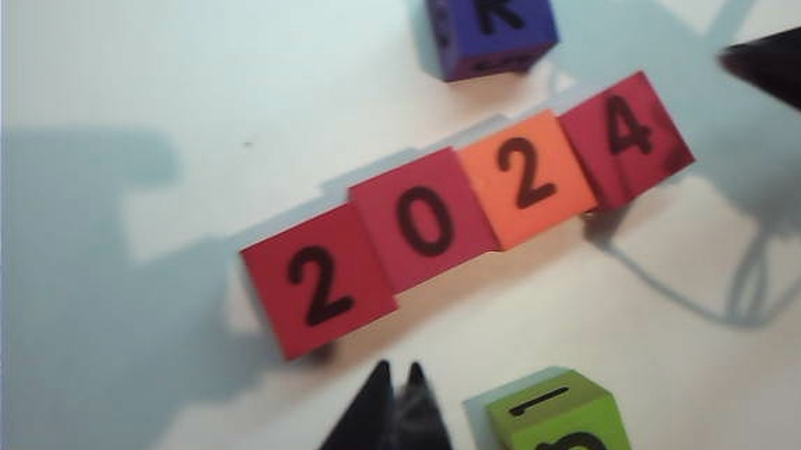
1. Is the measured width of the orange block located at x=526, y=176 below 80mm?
Yes.
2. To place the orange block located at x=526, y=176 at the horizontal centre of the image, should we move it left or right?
left
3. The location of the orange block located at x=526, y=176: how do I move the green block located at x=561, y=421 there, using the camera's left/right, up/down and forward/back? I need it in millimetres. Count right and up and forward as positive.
-14, 105, 13
